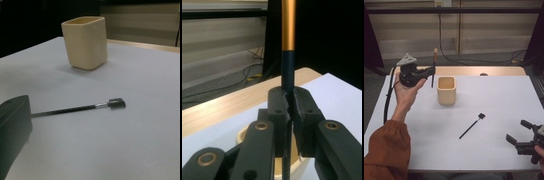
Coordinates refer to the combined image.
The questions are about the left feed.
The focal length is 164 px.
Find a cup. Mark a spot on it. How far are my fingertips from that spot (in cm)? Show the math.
Where the fingertips would meet: at (107, 99), depth ≈ 11.2 cm
Cup: at (85, 42), depth ≈ 35.5 cm
Forward = object depth - fingertip depth = 35.5 - 11.2 = 24.3 cm
Right of the fingertips ≈ -2.9 cm
Down from the fingertips ≈ -10.9 cm
Straight-line distance = √(forward² + right² + down²) = √(24.3² + (-2.9)² + (-10.9)²) = 26.8 cm
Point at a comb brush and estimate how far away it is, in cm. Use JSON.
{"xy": [86, 108], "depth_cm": 27.6}
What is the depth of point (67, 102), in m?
0.299
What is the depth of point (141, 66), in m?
0.386
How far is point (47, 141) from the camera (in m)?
0.226
